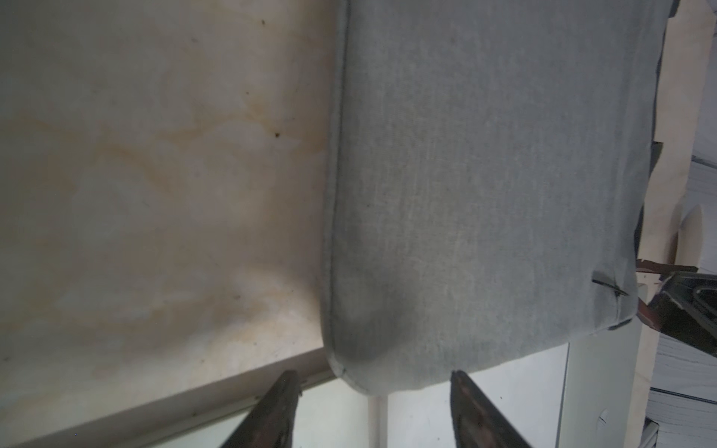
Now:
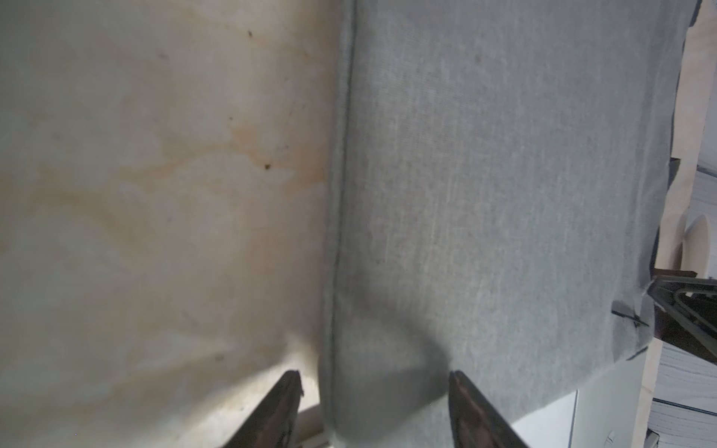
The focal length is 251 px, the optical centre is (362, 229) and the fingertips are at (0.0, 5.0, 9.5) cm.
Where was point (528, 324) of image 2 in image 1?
[504, 276]
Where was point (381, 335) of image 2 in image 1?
[372, 271]
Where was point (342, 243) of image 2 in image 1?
[339, 191]
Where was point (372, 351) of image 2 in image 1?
[365, 283]
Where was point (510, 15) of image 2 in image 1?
[483, 5]
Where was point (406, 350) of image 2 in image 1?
[394, 287]
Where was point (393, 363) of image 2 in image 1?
[383, 296]
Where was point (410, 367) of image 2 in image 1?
[398, 301]
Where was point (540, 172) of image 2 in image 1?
[514, 141]
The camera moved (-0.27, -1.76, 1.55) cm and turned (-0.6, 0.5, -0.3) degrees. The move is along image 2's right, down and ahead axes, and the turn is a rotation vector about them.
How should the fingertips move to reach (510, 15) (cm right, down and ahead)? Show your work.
Match in image 1: (483, 5)
Lens distortion: small
Without the rotation = (483, 5) rotated by (0.6, -0.5, 0.3) degrees = (483, 2)
Shift in x = 483 - 510 = -27 px
Pixels from centre = 483 - 362 = 121 px
Depth = (focal length · move right - pixels from centre · move ahead) / shift = (251 · (-0.27) - 121 · 1.55) / (-27) = (-67.77 - 187.55) / (-27) = -255.32 / (-27) = 9.5 cm
Right of the camera ≈ 5.6 cm
Down from the camera ≈ -7.6 cm
Offset = (right, down, depth) - fingertips = (5.6, -7.6, 9.5) - (0.0, 5.0, 9.5) = (5.6, -12.6, 0.0) cm
Would the fingertips close on that exact spot? no
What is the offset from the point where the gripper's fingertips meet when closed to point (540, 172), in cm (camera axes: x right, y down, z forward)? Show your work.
Match in image 1: (514, 141)
Lens distortion: small, but non-square pixels can throw off triangulation
Depth ≈ 11.2 cm
Right of the camera ≈ 8.0 cm
Down from the camera ≈ -2.4 cm
Offset = (right, down, depth) - fingertips = (8.0, -2.4, 11.2) - (0.0, 5.0, 9.5) = (8.0, -7.4, 1.7) cm
Would the fingertips close on that exact spot? no
